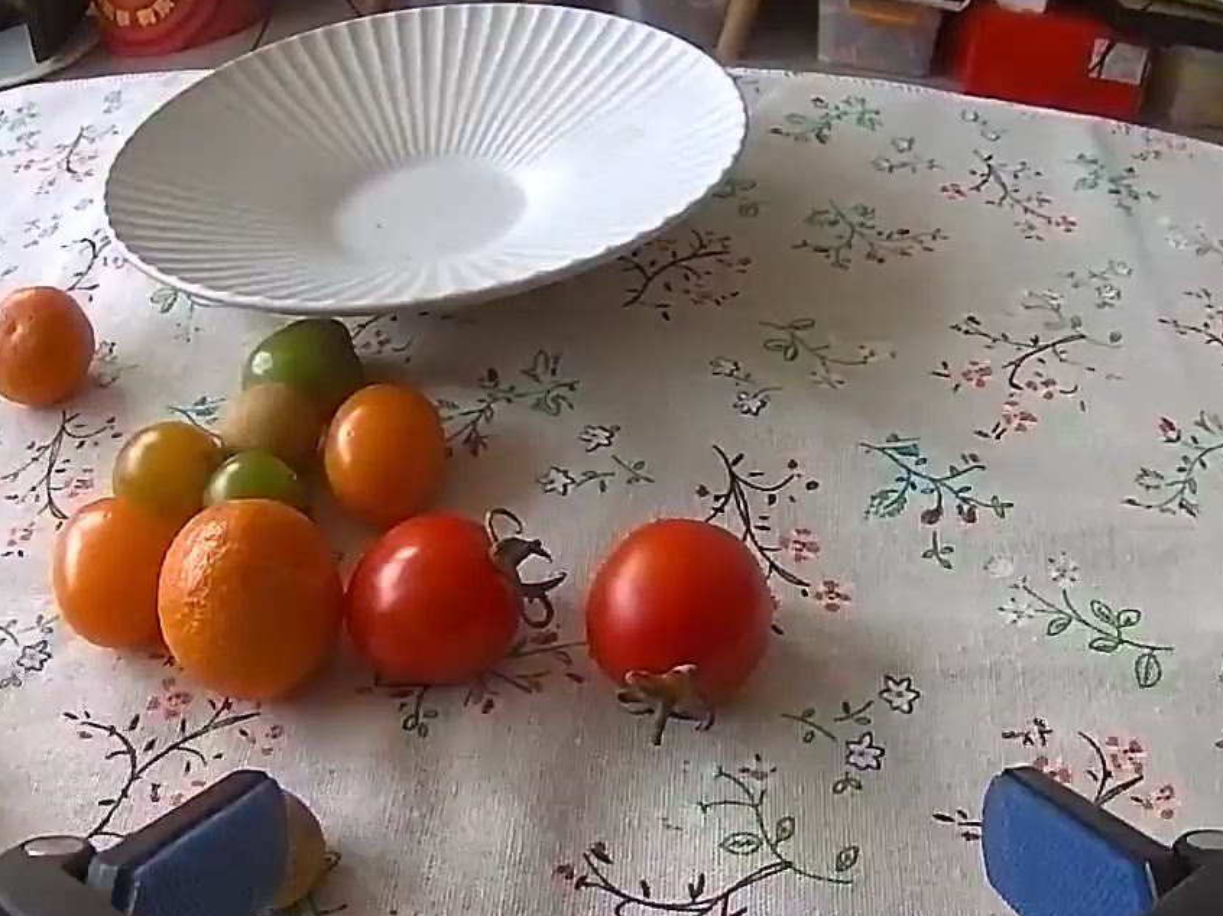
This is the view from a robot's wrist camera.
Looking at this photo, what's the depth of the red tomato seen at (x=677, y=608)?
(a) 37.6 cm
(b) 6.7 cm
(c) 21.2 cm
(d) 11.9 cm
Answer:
(c) 21.2 cm
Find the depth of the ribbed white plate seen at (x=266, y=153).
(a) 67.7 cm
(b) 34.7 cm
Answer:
(b) 34.7 cm
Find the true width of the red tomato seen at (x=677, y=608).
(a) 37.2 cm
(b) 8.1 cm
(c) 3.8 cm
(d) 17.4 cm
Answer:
(c) 3.8 cm
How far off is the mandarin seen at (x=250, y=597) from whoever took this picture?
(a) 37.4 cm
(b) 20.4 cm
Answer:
(b) 20.4 cm
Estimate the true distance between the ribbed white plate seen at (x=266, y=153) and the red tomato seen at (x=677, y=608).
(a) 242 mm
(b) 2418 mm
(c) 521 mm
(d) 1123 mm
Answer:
(a) 242 mm
